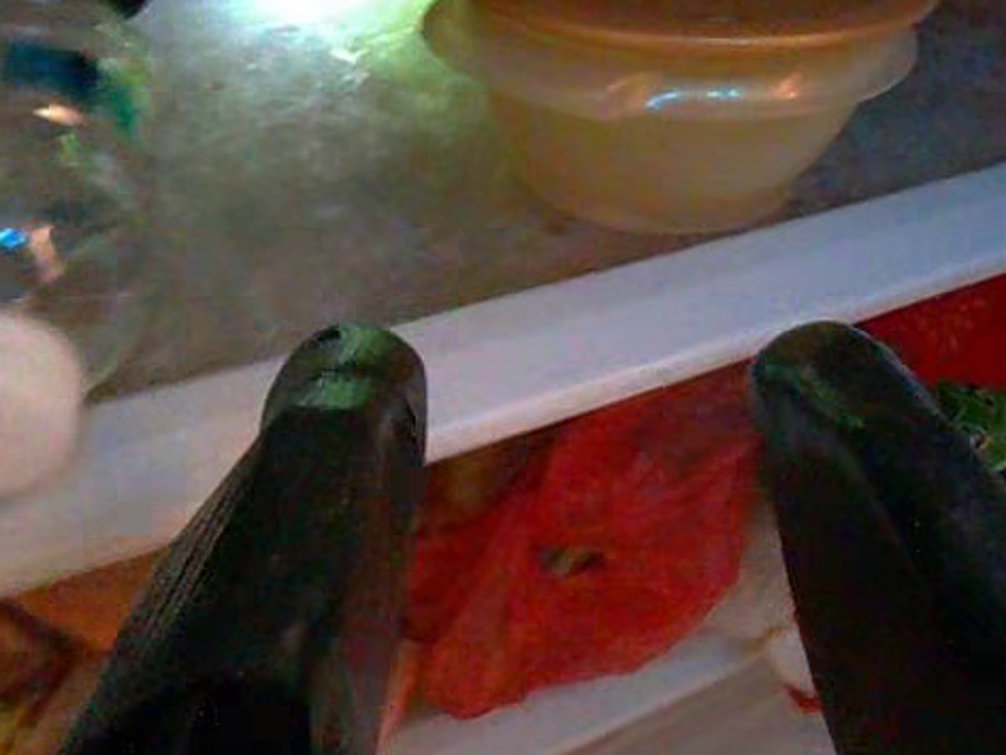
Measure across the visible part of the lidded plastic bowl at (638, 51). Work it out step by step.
True size ≈ 12.4 cm
Edge pixels: (426, 20), (885, 89)
Apparent size = √((885 − 426)² + (89 − 20)²) = 464 px
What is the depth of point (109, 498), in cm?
15.4
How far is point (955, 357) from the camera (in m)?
0.313
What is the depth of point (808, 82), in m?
0.212
